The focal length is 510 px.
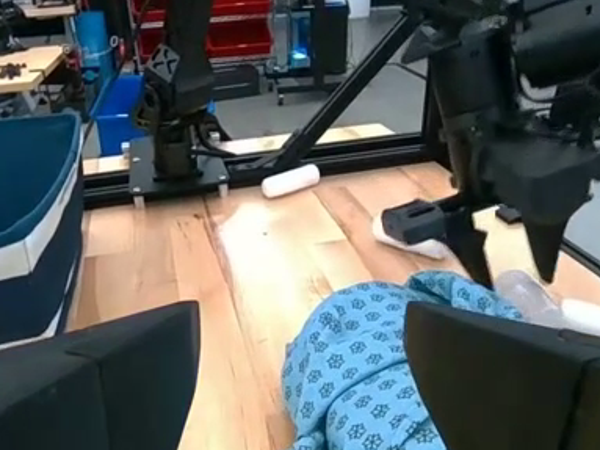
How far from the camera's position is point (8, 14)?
2.031 metres

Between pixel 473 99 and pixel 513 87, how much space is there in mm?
27

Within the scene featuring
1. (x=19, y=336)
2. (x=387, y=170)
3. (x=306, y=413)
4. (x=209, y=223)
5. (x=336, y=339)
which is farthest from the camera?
(x=387, y=170)

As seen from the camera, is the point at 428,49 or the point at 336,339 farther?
the point at 428,49

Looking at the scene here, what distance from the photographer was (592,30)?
1.028 feet

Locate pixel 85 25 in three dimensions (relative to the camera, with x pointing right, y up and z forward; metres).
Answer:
(-1.367, 1.263, 3.144)

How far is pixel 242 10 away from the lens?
3599mm

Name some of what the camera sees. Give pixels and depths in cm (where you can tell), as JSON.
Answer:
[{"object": "white packet", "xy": [386, 237]}, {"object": "vial", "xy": [527, 286], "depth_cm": 45.5}]

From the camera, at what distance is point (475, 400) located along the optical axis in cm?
8.0

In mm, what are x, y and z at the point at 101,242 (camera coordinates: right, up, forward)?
(-227, -20, 561)

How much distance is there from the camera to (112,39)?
338.9cm

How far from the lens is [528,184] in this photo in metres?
0.332

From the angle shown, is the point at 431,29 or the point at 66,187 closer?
the point at 431,29

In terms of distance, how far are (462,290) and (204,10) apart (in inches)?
15.72

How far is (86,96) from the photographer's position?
213.7 cm

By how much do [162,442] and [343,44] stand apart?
12.394 feet

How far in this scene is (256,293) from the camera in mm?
474

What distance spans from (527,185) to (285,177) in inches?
14.23
